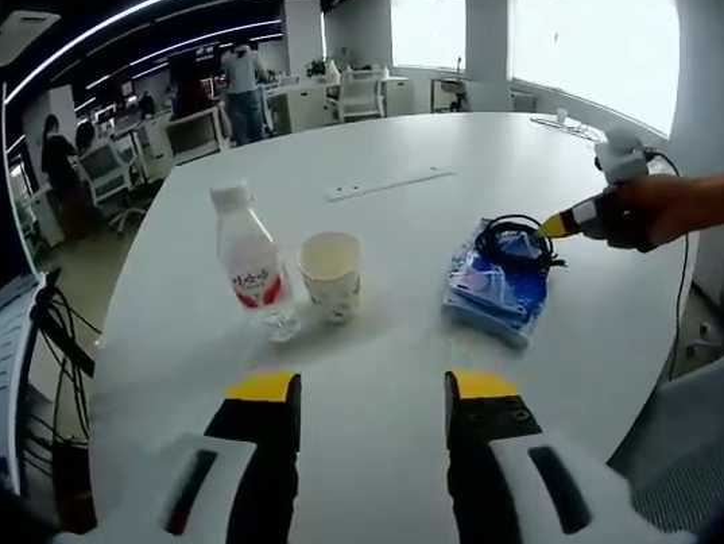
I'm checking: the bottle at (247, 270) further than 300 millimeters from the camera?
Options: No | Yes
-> No
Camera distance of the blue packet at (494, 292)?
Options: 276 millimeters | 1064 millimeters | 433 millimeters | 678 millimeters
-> 276 millimeters
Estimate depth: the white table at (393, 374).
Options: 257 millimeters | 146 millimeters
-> 257 millimeters
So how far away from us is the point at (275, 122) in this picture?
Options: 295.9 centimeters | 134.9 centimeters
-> 295.9 centimeters
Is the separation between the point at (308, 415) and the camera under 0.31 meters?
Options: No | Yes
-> Yes
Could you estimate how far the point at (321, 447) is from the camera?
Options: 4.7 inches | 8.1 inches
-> 8.1 inches
